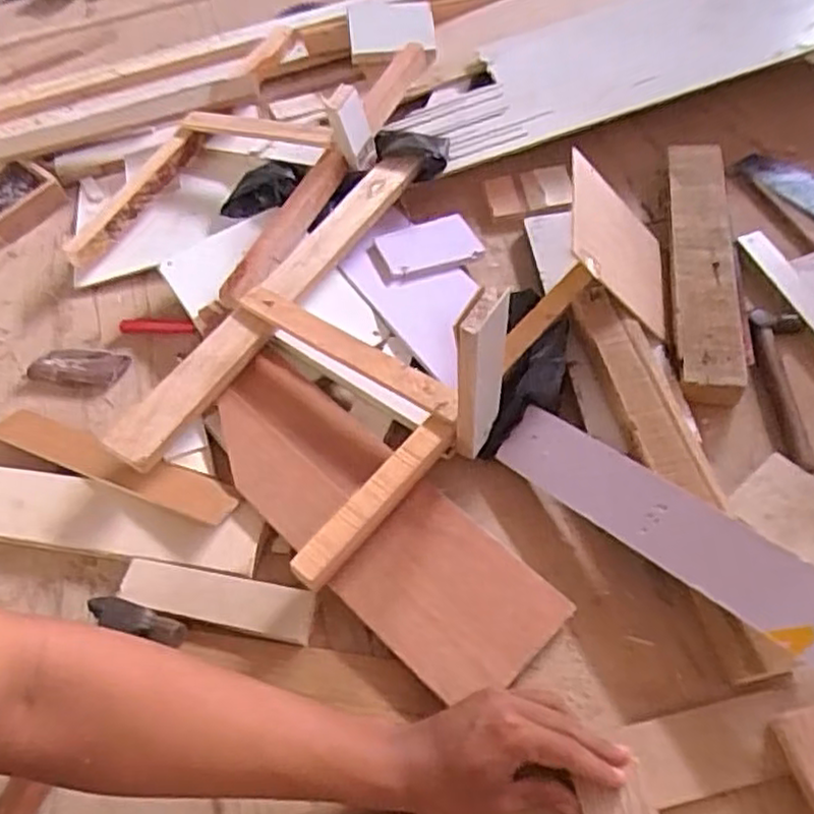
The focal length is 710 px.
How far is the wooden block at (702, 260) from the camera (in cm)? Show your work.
Edges: (684, 144), (719, 406)
Physical size ≈ 28.4 cm
Size in the image = √((719 − 684)² + (406 − 144)²) = 264 px
Distance = focal length × physical size ÷ size in the image = 710 × 28.4 ÷ 264 = 76.4 cm
